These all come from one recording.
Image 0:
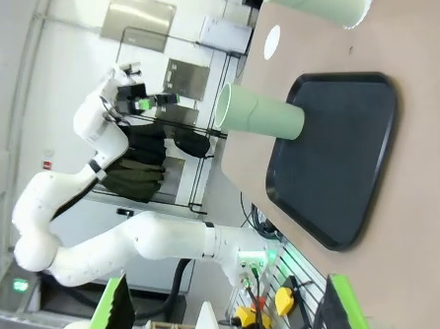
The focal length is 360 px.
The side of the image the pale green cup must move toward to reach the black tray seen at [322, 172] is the right.
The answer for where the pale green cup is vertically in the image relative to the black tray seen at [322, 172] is up.
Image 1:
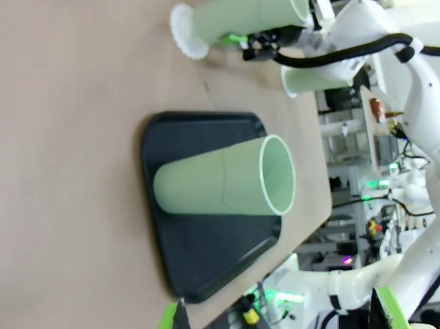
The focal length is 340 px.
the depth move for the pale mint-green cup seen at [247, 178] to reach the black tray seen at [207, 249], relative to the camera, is farther
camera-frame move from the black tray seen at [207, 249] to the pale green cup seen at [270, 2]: 9.1 cm to the right, 34.5 cm up and 7.3 cm back
